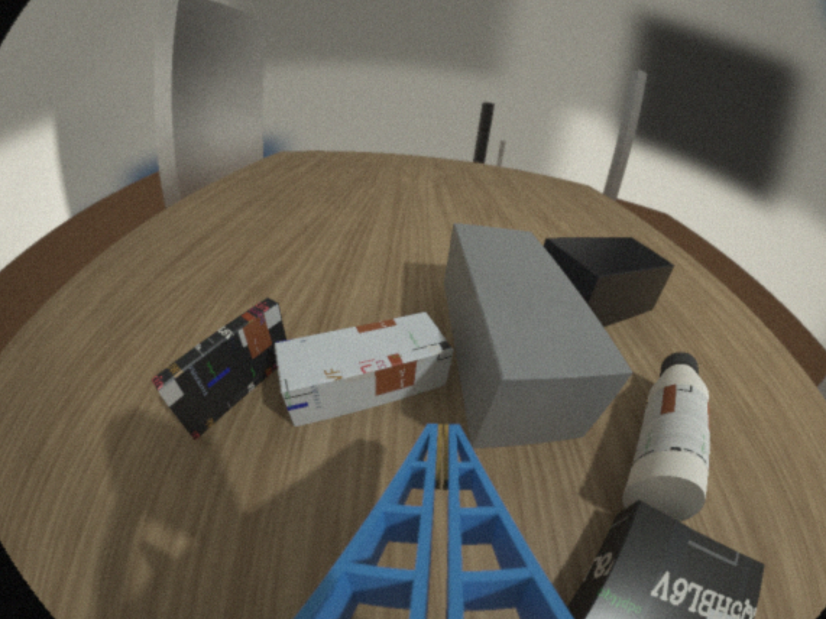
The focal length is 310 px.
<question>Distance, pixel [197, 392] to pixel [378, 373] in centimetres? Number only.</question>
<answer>9.0</answer>
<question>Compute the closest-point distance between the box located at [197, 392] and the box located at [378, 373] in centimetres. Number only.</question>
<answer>1.0</answer>
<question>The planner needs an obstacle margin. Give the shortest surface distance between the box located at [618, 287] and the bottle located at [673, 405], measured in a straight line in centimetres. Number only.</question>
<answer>6.3</answer>
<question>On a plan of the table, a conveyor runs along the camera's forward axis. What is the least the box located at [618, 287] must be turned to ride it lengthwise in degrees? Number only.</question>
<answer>68</answer>
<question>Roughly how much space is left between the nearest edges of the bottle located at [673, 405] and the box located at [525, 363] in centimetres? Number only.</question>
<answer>2.8</answer>
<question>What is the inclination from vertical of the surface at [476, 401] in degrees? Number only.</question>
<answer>0</answer>
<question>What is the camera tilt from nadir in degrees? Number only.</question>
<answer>53</answer>
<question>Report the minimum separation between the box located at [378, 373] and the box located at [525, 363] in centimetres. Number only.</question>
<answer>0.9</answer>
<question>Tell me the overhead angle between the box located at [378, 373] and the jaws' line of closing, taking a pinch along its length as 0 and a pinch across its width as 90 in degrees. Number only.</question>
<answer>29</answer>
